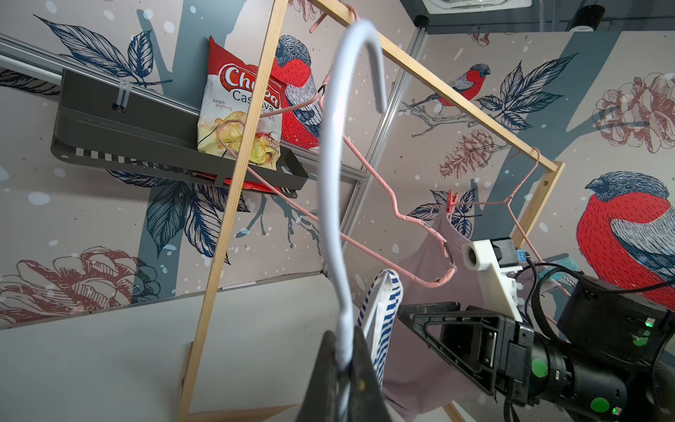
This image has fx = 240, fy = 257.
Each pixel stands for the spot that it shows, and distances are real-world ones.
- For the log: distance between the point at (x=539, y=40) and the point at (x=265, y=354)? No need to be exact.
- 40 inches
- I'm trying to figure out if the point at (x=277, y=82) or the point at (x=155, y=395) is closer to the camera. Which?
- The point at (x=155, y=395)
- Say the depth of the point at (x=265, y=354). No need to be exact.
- 21 inches
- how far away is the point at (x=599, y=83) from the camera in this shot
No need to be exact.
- 22 inches
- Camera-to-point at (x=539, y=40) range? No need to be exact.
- 25 inches
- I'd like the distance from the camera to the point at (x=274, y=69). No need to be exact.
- 23 inches
